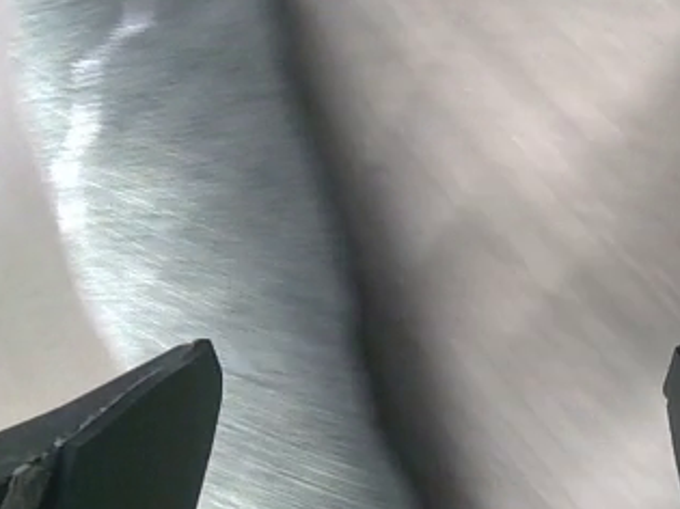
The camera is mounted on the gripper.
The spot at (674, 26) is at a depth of 14 cm.
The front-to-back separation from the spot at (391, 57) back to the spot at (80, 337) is 13 cm.
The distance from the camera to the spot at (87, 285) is 20 cm.
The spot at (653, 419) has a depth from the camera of 15 cm.
